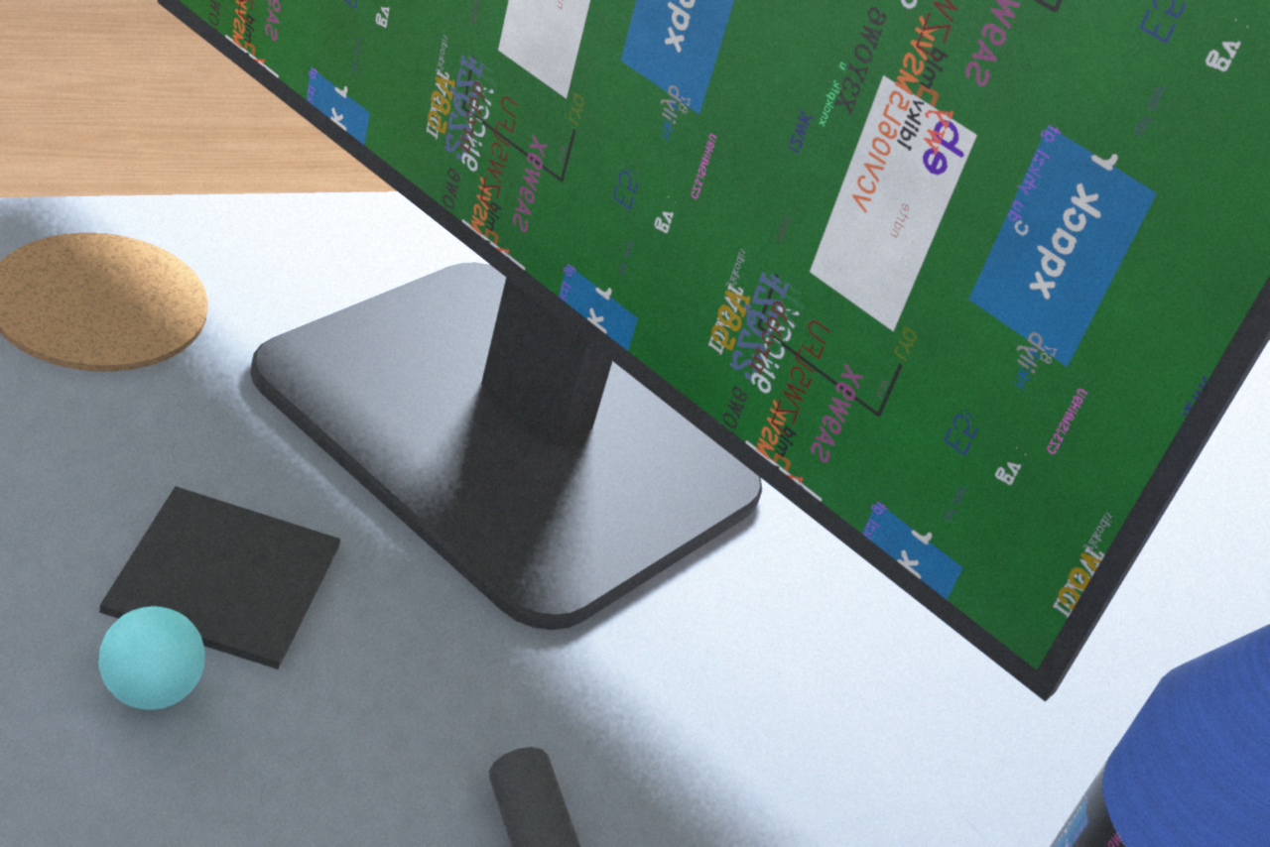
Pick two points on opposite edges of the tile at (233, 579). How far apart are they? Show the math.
Physical size ~ 7.7 cm
Endpoints: (135, 548), (309, 604)
Size in pixels = sqrt((309 - 135)**2 + (604 - 548)**2) = 183 px
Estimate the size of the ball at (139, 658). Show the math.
Physical size ~ 3.9 cm
Endpoints: (99, 658), (203, 658)
Size in pixels = 203 - 99 = 104 px
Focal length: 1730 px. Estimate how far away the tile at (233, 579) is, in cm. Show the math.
Distance from the camera = focal length * physical size / size in pixels = 1730 * 7.7 / 183 = 72.8 cm
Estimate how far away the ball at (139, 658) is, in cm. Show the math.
Distance from the camera = focal length * physical size / size in pixels = 1730 * 3.9 / 104 = 64.9 cm
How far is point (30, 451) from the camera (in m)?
0.766
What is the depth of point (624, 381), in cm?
88.7
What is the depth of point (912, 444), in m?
0.673
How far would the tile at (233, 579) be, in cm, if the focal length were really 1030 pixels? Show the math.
Distance from the camera = focal length * physical size / size in pixels = 1030 * 7.7 / 183 = 43.3 cm
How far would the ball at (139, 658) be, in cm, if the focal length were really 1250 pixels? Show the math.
Distance from the camera = focal length * physical size / size in pixels = 1250 * 3.9 / 104 = 46.9 cm
